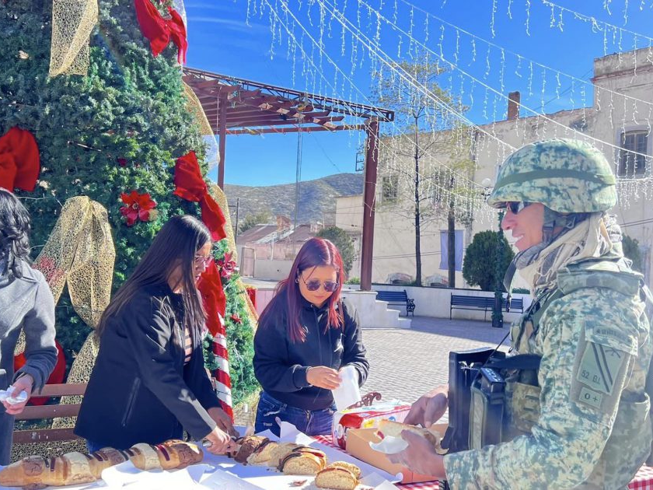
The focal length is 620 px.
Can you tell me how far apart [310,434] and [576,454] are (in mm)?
2036

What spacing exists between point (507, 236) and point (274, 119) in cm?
1236

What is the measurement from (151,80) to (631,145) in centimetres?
2148

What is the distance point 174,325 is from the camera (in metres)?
2.66

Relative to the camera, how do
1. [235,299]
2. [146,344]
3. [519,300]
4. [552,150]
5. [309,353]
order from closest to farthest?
1. [552,150]
2. [146,344]
3. [309,353]
4. [235,299]
5. [519,300]

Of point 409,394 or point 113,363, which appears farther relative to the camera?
point 409,394

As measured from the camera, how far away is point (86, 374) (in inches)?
139

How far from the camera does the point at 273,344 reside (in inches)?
131

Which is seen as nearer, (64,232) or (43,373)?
(43,373)

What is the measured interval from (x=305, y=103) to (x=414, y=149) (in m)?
11.4

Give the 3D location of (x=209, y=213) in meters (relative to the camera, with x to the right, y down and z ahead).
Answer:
(-0.77, -0.21, 4.06)

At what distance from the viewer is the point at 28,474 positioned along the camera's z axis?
6.83ft

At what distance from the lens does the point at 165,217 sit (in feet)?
12.8

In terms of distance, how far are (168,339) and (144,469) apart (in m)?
0.54

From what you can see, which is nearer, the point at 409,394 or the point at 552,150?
the point at 552,150

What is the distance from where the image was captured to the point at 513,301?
19.5m

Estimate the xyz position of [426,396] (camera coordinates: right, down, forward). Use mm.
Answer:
(365, 555, 2314)

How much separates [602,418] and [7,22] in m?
3.62

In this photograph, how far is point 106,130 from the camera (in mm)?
3675

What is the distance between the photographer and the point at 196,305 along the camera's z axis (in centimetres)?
283

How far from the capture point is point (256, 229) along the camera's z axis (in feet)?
233

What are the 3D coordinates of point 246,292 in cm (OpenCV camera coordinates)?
(-63, 38, 493)

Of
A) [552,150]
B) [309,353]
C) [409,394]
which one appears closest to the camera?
[552,150]
